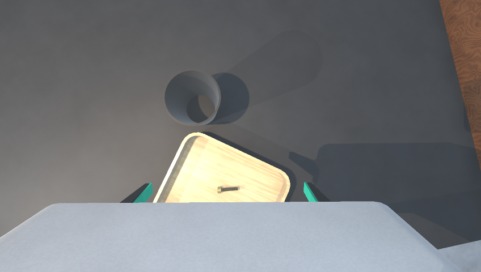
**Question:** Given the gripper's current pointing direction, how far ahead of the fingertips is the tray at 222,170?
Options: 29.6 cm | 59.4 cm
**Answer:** 29.6 cm

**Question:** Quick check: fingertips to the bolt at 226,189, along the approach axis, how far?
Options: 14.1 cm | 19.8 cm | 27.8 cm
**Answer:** 27.8 cm

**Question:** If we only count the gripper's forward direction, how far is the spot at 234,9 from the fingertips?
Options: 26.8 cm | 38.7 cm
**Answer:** 38.7 cm

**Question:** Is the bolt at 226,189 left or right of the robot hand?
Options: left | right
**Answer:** left

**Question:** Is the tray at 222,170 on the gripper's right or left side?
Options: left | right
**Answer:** left

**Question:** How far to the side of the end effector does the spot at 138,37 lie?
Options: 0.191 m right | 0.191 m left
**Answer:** 0.191 m left

